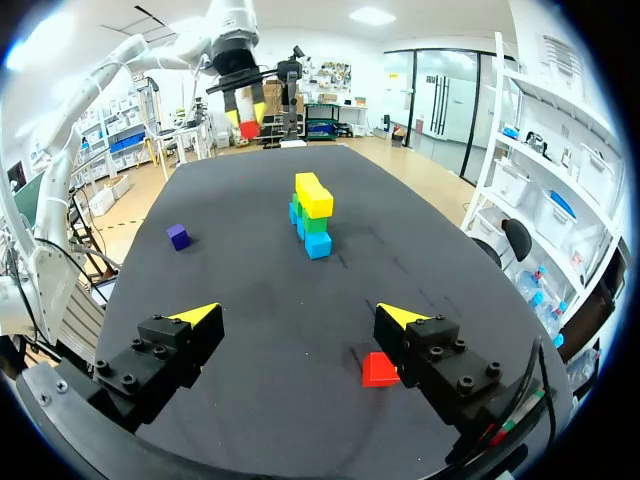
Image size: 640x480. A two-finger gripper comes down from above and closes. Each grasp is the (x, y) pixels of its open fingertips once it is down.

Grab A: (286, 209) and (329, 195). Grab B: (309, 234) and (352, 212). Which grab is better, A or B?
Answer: A

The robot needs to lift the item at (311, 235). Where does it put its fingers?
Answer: [[286, 202], [336, 206]]

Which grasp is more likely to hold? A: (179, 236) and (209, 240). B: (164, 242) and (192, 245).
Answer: B

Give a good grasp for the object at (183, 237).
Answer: [[166, 248], [193, 233]]

